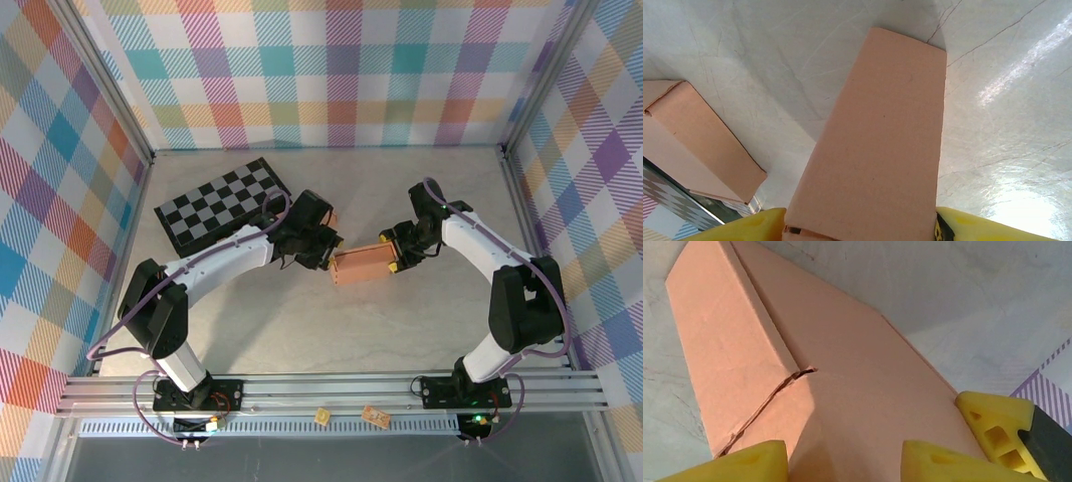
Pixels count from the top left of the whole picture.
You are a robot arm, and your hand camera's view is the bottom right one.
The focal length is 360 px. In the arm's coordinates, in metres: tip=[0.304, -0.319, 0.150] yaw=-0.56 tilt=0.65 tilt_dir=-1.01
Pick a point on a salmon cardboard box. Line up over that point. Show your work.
Salmon cardboard box: at (765, 350)
Going straight down, the gripper lands at: (844, 459)
Offset right in the picture ≈ -0.002 m
Offset up in the picture ≈ 0.006 m
Picture right, in the arm's axes = (cos(yaw), sin(yaw)) = (cos(-0.56), sin(-0.56)) = (0.847, -0.531)
Picture up, in the arm's axes = (-sin(yaw), cos(yaw)) = (0.531, 0.847)
Move = offset right × picture right + offset up × picture up = -0.002 × (0.847, -0.531) + 0.006 × (0.531, 0.847) = (0.001, 0.006) m
Goal = tip + move = (0.304, -0.319) + (0.001, 0.006) = (0.305, -0.313) m
Distance to move = √(0.001² + 0.006²) = 0.006 m
Already lined up (within 0.02 m)? 0.006 < 0.02, so yes
